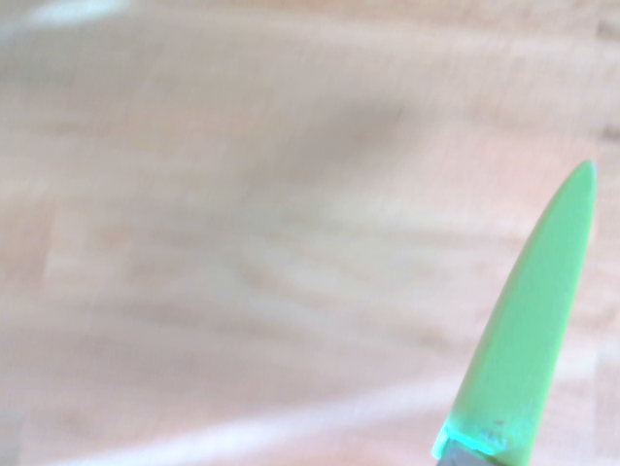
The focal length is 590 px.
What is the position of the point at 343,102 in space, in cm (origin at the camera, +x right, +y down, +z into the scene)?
(1.6, -6.1, 27.4)

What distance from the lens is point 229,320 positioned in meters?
0.26

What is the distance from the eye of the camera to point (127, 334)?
0.26 metres

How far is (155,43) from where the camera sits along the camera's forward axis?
10.95 inches

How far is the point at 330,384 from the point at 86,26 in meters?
0.20

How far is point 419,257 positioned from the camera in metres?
0.27

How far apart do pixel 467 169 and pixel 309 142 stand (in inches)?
2.90

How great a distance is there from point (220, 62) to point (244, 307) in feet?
0.38

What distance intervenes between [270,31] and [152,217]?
103 mm

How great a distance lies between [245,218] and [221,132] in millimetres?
42

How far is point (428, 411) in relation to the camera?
10.11 inches

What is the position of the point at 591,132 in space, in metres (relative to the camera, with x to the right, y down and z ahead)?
(0.130, -0.046, 0.273)

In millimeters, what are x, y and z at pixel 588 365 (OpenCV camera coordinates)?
(121, 58, 260)

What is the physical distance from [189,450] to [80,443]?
46 millimetres

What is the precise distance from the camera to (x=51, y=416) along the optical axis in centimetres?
25.6

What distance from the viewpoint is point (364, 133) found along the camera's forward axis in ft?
0.89

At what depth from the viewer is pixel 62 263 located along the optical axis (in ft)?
0.87

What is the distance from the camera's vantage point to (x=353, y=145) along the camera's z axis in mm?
272
